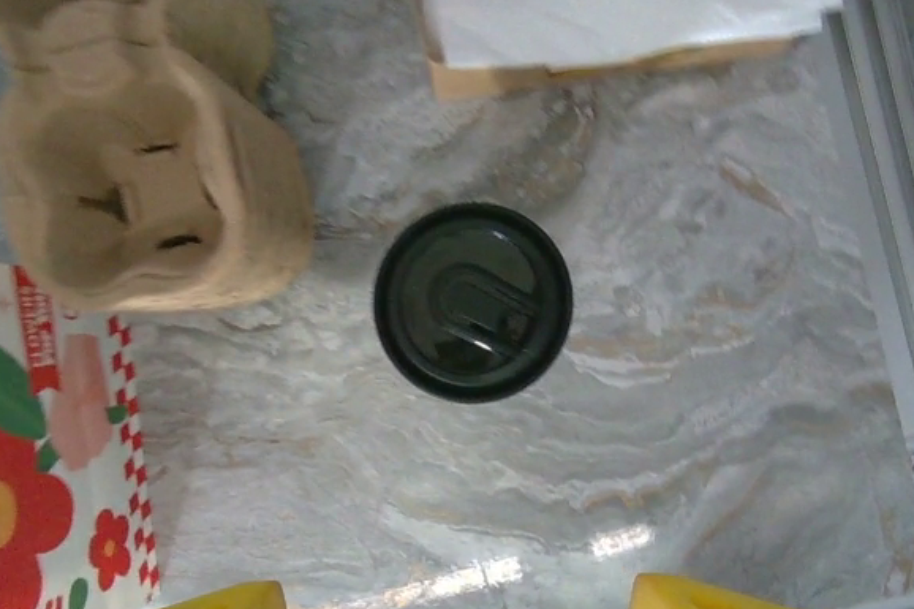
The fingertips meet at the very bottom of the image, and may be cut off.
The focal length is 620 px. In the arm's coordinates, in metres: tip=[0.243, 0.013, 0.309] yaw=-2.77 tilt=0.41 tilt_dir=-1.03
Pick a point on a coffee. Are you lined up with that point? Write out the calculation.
Coffee: pixel (472, 302)
Where the gripper would land: (490, 413)
Gap right in the image ≈ -0.005 m
Gap up in the image ≈ 0.060 m
Image right, in the arm's axes = (cos(yaw), sin(yaw)) = (cos(-2.77), sin(-2.77)) = (-0.932, -0.363)
Image up, in the arm's axes = (-sin(yaw), cos(yaw)) = (0.363, -0.932)
Move = gap right × image right + gap up × image up = -0.005 × (-0.932, -0.363) + 0.060 × (0.363, -0.932) = (0.026, -0.054) m
New position = tip + move = (0.243, 0.013) + (0.026, -0.054) = (0.269, -0.041) m
Distance to move = √(0.026² + (-0.054)²) = 0.060 m
Lined up (within 0.02 m)? 0.060 ≥ 0.02, so no
